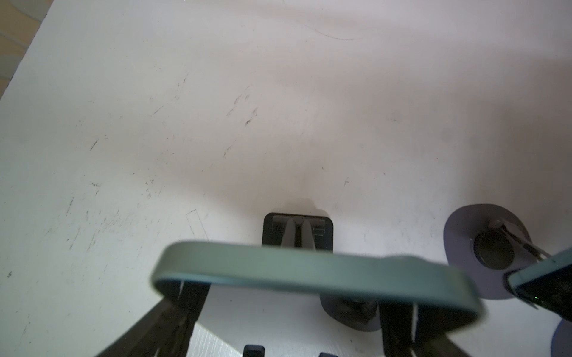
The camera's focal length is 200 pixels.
The distance between the lens and the point at (x=313, y=125) is 22.7 centimetres.
Going straight from the point at (x=231, y=98) to the point at (x=64, y=311) covers 26.8 centimetres.
The distance separating the point at (x=144, y=28) and the point at (x=313, y=125) is roughly 25.5 centimetres.
Straight-line distance, the point at (x=377, y=252) to the point at (x=126, y=62): 36.4 centimetres.
Between the point at (x=126, y=62) and the point at (x=377, y=252), the nearer to the camera turns out to be the point at (x=377, y=252).
